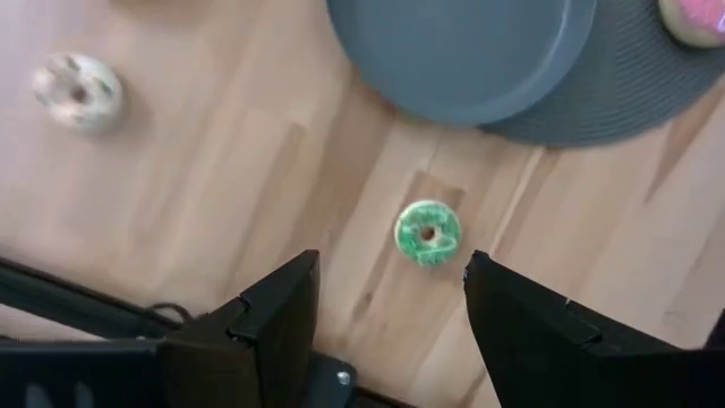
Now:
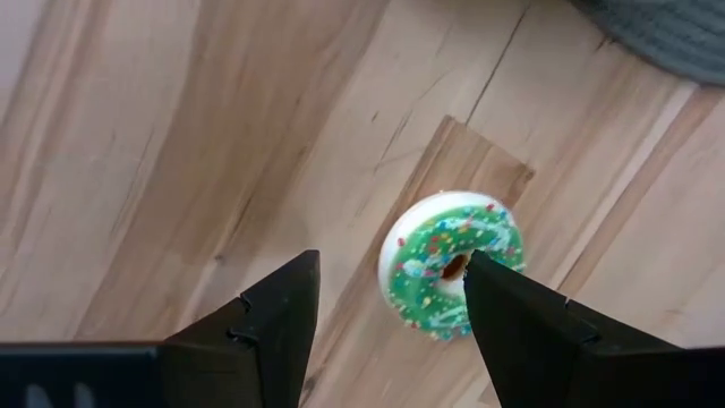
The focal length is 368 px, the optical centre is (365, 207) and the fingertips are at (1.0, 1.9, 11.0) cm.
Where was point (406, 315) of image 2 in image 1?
[409, 253]
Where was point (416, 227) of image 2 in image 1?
[407, 213]
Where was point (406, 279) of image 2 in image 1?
[406, 235]
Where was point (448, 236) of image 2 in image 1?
[419, 216]
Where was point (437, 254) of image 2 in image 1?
[415, 223]
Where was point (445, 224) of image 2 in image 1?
[418, 211]
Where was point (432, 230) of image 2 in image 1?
[413, 214]
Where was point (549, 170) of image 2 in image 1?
[474, 191]
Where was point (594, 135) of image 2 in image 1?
[493, 174]
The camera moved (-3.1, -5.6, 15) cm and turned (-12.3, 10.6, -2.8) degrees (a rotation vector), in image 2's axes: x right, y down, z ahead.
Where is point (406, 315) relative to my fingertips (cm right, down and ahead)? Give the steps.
Same point in image 1: (409, 253)
Lens distortion: small
With the camera's turn undone = (409, 253) rotated by (12.3, -10.6, 2.8) degrees = (340, 174)
Parallax in y = 174 - 315 = -141 px
Pixels from centre = 174 - 207 = -33 px
Depth = (focal length * move down - pixels from centre * move ahead) / parallax = (368 * (-5.6) - (-33) * 15) / (-141) = (-2060.8 - (-495)) / (-141) = -1565.8 / (-141) = 11.1 cm
Right of the camera = (x - centre x) * depth / focal length = (406 - 365) * 11.1 / 368 = 1.2 cm
Down from the camera = (y - centre y) * depth / focal length = (315 - 207) * 11.1 / 368 = 3.3 cm
From the fingertips = (right, down, depth) - fingertips = (1.2, 3.3, 11.1) - (1.0, 1.9, 11.0) = (0.2, 1.4, 0.1) cm
Would closing now pinch that exact spot? maybe
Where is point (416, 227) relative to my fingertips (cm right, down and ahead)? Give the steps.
Same point in image 1: (407, 213)
Lens distortion: small
With the camera's turn undone = (407, 213) rotated by (12.3, -10.6, 2.8) degrees = (340, 133)
Parallax in y = 133 - 227 = -94 px
Pixels from centre = 133 - 207 = -74 px
Depth = (focal length * move down - pixels from centre * move ahead) / parallax = (368 * (-5.6) - (-74) * 15) / (-94) = (-2060.8 - (-1110)) / (-94) = -950.8 / (-94) = 10.1 cm
Right of the camera = (x - centre x) * depth / focal length = (416 - 365) * 10.1 / 368 = 1.4 cm
Down from the camera = (y - centre y) * depth / focal length = (227 - 207) * 10.1 / 368 = 0.5 cm
From the fingertips = (right, down, depth) - fingertips = (1.4, 0.5, 10.1) - (1.0, 1.9, 11.0) = (0.4, -1.4, -0.9) cm
Would closing now pinch that exact spot? maybe
